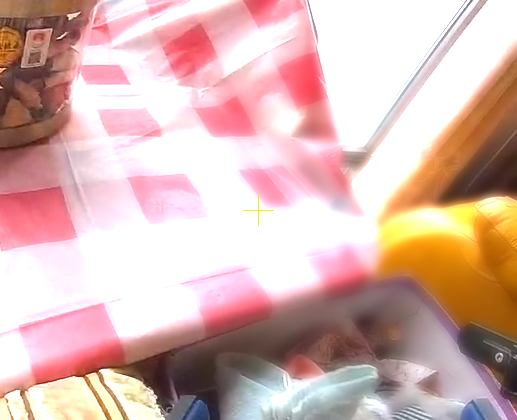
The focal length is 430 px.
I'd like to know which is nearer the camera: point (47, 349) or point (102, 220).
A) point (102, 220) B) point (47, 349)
B)
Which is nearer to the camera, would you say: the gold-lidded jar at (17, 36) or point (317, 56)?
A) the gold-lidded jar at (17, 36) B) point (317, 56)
A)
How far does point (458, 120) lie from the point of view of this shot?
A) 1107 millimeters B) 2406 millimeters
A)
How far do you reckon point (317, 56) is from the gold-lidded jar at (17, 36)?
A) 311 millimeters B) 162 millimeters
A)
